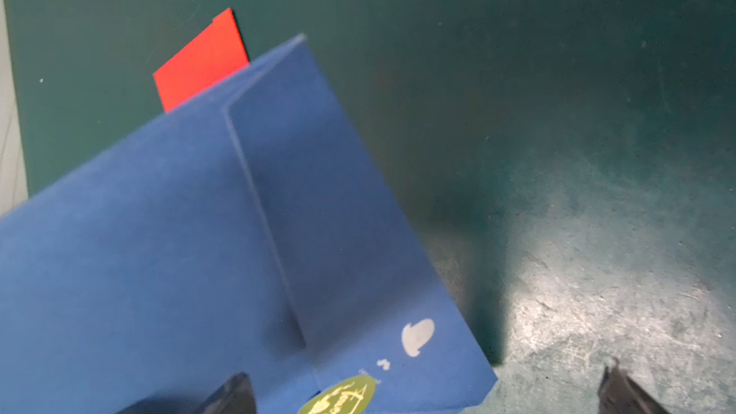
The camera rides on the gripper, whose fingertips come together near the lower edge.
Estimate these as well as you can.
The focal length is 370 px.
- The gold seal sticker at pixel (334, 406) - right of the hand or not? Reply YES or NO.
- NO.
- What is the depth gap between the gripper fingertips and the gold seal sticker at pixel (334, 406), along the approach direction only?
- 24 mm.
